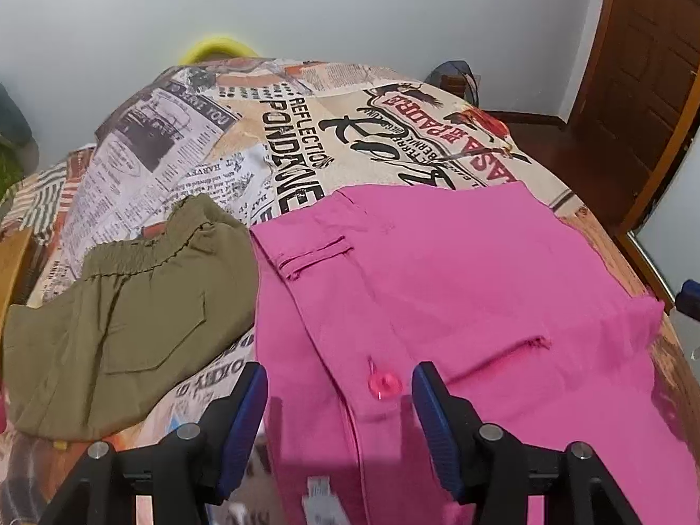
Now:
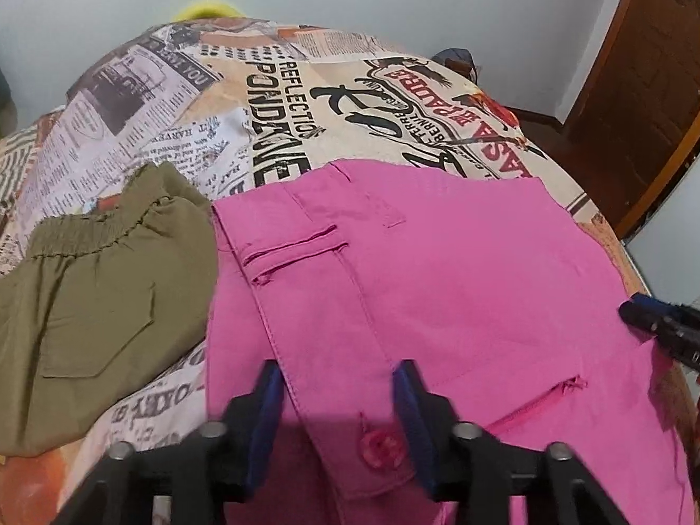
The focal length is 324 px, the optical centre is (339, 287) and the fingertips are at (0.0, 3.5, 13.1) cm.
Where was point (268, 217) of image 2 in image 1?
[295, 235]
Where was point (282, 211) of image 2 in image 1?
[305, 229]
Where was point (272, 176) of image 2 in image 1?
[294, 202]
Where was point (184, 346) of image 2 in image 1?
[234, 335]
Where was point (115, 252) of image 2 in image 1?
[165, 269]
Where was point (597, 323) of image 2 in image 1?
[572, 296]
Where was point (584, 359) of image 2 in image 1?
[549, 325]
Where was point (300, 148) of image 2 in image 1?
[314, 177]
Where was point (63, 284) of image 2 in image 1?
[120, 297]
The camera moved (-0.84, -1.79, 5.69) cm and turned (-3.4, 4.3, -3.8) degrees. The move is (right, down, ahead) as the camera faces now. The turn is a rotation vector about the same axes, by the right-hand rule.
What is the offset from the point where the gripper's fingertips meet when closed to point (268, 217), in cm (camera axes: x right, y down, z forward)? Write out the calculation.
In image 1: (295, 235)
Lens distortion: small
With the camera's turn undone = (295, 235) rotated by (3.4, -4.3, 3.8) degrees = (274, 211)
Parallax in x = 274 - 268 = 6 px, too small to triangulate
Depth ≈ 16.1 cm
Right of the camera = (x - centre x) · depth / focal length = (268 - 339) · 16.1 / 324 = -3.5 cm
Down from the camera = (y - centre y) · depth / focal length = (217 - 287) · 16.1 / 324 = -3.5 cm
Offset = (right, down, depth) - fingertips = (-3.5, -3.5, 16.1) - (0.0, 3.5, 13.1) = (-3.5, -7.0, 3.0) cm
Would the fingertips close on that exact spot? no
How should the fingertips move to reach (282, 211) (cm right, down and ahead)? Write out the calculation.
In image 1: (305, 229)
Lens distortion: small
With the camera's turn undone = (305, 229) rotated by (3.4, -4.3, 3.8) degrees = (284, 205)
Parallax in y = 205 - 211 = -6 px, too small to triangulate
Depth ≈ 16.5 cm
Right of the camera ≈ -3.0 cm
Down from the camera ≈ -4.0 cm
Offset = (right, down, depth) - fingertips = (-3.0, -4.0, 16.5) - (0.0, 3.5, 13.1) = (-3.0, -7.5, 3.4) cm
Would the fingertips close on that exact spot? no
